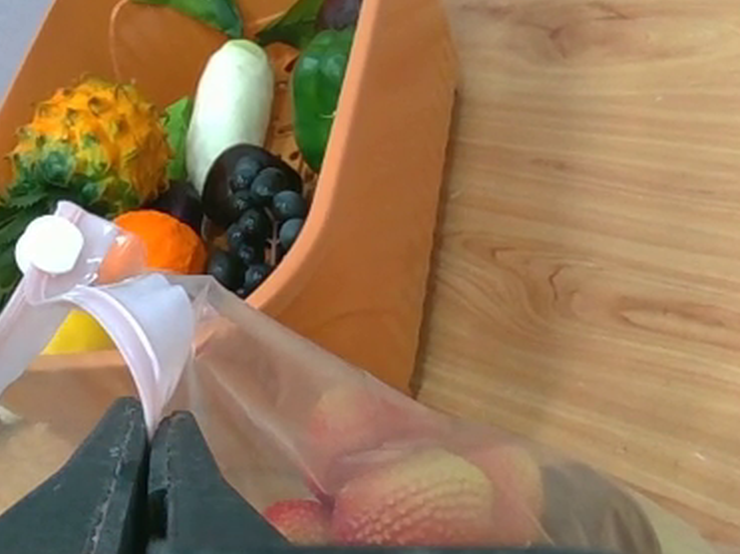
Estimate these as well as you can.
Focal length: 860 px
more distant of the spot at pixel <683, 16> / the spot at pixel <284, 50> - the spot at pixel <284, 50>
more distant of the spot at pixel <557, 86> / the spot at pixel <350, 319> - the spot at pixel <557, 86>
more distant of the spot at pixel <20, 333> / the spot at pixel <451, 140> - the spot at pixel <451, 140>
the spot at pixel <591, 226> distance to camera - 52 cm
the spot at pixel <683, 16> → the spot at pixel <557, 86> length - 8 cm
